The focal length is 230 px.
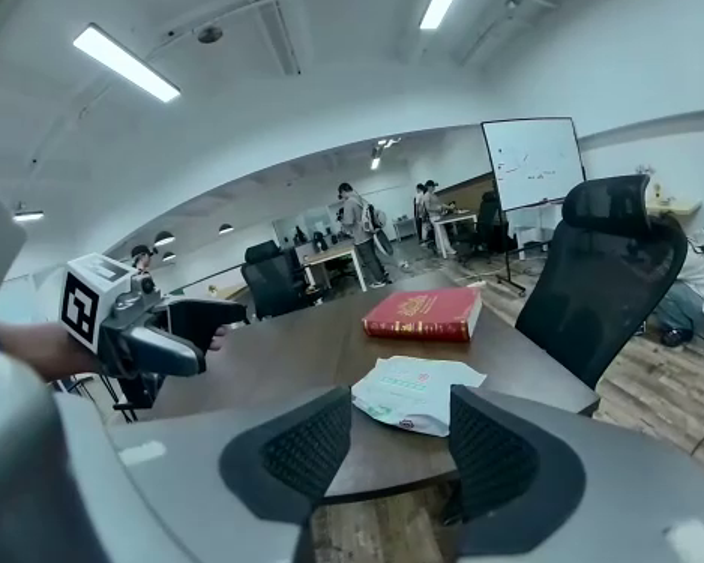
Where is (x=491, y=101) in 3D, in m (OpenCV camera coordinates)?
(2.099, -2.954, 2.591)

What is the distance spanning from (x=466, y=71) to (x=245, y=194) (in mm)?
4555

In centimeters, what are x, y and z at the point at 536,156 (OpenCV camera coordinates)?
(185.4, -132.6, 166.8)

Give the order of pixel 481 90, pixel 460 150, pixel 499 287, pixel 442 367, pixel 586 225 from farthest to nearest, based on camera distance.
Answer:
pixel 460 150 → pixel 481 90 → pixel 499 287 → pixel 586 225 → pixel 442 367

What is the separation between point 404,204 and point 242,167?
3267mm

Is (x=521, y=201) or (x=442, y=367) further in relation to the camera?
(x=521, y=201)

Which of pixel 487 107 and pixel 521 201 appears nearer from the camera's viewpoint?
pixel 521 201

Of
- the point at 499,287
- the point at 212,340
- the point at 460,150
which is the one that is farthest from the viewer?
the point at 460,150

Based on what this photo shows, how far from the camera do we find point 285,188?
14.448 ft

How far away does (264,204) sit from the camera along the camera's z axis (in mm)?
4451

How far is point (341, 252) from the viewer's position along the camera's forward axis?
136.74 inches

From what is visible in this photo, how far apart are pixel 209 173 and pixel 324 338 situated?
139.47 inches

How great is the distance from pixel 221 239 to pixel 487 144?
16.168 ft

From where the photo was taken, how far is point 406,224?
16.045 feet

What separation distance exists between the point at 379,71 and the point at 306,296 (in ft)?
10.890

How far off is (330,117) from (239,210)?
8.779 feet

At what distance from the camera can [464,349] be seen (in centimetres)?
39.9

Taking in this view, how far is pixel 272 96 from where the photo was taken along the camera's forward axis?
8.881ft

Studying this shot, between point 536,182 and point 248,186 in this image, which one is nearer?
point 536,182

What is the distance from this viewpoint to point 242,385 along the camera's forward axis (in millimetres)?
558

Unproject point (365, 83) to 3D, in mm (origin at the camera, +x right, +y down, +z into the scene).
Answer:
(62, -2838, 2645)

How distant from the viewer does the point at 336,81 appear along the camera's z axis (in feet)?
8.682

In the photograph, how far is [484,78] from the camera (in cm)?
249.3
